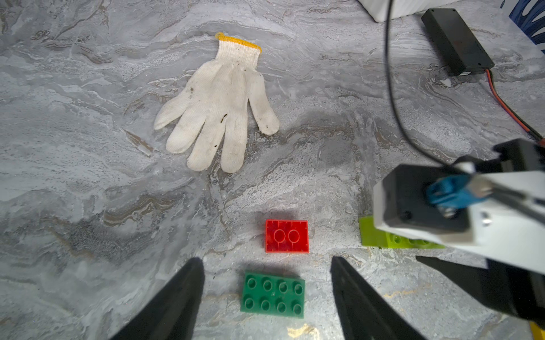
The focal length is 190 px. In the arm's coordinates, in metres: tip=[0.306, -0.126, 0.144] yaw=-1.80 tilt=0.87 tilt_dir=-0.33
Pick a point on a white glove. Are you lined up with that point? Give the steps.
White glove: pixel (211, 103)
Going straight down, the gripper lands at: (254, 256)
Offset right in the image ≈ -0.066 m
Offset up in the image ≈ 0.185 m
Image right, in the arm's axes = (cos(yaw), sin(yaw)) = (cos(-1.80), sin(-1.80)) = (-0.227, -0.974)
Image up, in the arm's axes = (-sin(yaw), cos(yaw)) = (0.974, -0.227)
Move = offset right × image right + offset up × image up = -0.066 × (-0.227, -0.974) + 0.185 × (0.974, -0.227) = (0.195, 0.022) m
Goal = tip + move = (0.306, -0.126) + (0.195, 0.022) = (0.501, -0.104) m
Length of the move = √(0.195² + 0.022²) = 0.196 m
Lined up (within 0.02 m)? 0.196 ≥ 0.02, so no
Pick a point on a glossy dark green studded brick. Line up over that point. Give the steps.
Glossy dark green studded brick: pixel (273, 295)
Going straight down, the gripper lands at: (254, 256)
Offset right in the image ≈ 0.020 m
Offset up in the image ≈ -0.034 m
Image right, in the arm's axes = (cos(yaw), sin(yaw)) = (cos(-1.80), sin(-1.80)) = (-0.227, -0.974)
Image up, in the arm's axes = (-sin(yaw), cos(yaw)) = (0.974, -0.227)
Move = offset right × image right + offset up × image up = 0.020 × (-0.227, -0.974) + (-0.034) × (0.974, -0.227) = (-0.038, -0.012) m
Goal = tip + move = (0.306, -0.126) + (-0.038, -0.012) = (0.268, -0.138) m
Length of the move = √((-0.038)² + (-0.012)²) = 0.040 m
Already lined up (within 0.02 m)? 0.040 ≥ 0.02, so no
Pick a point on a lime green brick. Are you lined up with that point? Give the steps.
Lime green brick: pixel (375, 237)
Going straight down, the gripper lands at: (254, 256)
Offset right in the image ≈ 0.135 m
Offset up in the image ≈ 0.017 m
Image right, in the arm's axes = (cos(yaw), sin(yaw)) = (cos(-1.80), sin(-1.80)) = (-0.227, -0.974)
Image up, in the arm's axes = (-sin(yaw), cos(yaw)) = (0.974, -0.227)
Move = offset right × image right + offset up × image up = 0.135 × (-0.227, -0.974) + 0.017 × (0.974, -0.227) = (-0.014, -0.135) m
Goal = tip + move = (0.306, -0.126) + (-0.014, -0.135) = (0.292, -0.261) m
Length of the move = √((-0.014)² + (-0.135)²) = 0.136 m
Lined up (within 0.02 m)? 0.136 ≥ 0.02, so no
